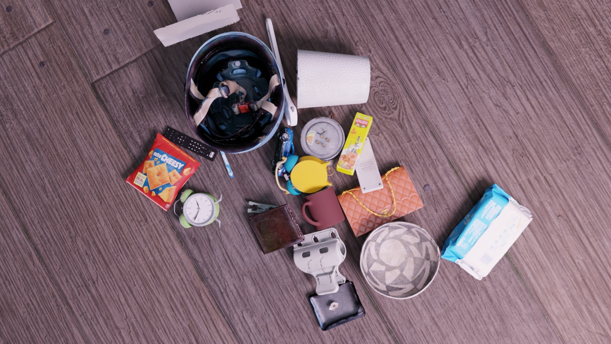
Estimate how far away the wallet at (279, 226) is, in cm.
103.6
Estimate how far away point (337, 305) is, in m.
1.035
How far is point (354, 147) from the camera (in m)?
1.014
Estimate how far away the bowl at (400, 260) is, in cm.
101.5
